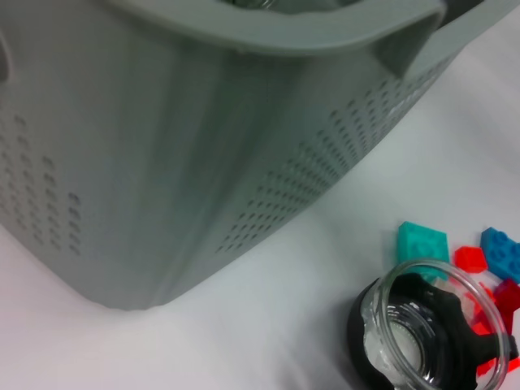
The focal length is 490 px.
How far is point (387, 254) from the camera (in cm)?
32.1
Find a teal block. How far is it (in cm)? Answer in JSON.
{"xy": [419, 243], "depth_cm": 32.1}
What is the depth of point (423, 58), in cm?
16.9
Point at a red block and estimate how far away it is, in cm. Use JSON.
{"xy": [470, 259], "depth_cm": 32.8}
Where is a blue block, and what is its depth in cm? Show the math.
Position in the image: (500, 249)
Opposite edges: (500, 231), (500, 277)
Apparent size = 277 - 231 = 46 px
Actual size ≈ 3.4 cm
Distance = focal length · actual size / apparent size = 490 · 3.4 / 46 = 36.2 cm
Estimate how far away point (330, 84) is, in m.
0.13
